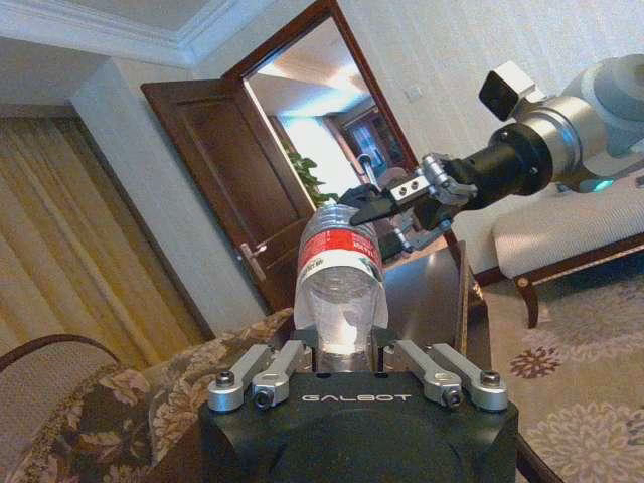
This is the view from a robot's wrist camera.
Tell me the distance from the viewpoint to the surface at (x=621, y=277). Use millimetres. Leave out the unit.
1908
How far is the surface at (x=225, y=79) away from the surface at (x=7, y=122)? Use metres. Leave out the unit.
1.350
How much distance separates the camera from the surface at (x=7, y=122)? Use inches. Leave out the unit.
94.7
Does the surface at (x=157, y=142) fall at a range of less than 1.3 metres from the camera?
No.
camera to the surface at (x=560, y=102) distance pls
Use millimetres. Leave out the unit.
356
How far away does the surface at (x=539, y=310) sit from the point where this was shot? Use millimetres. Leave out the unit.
1989
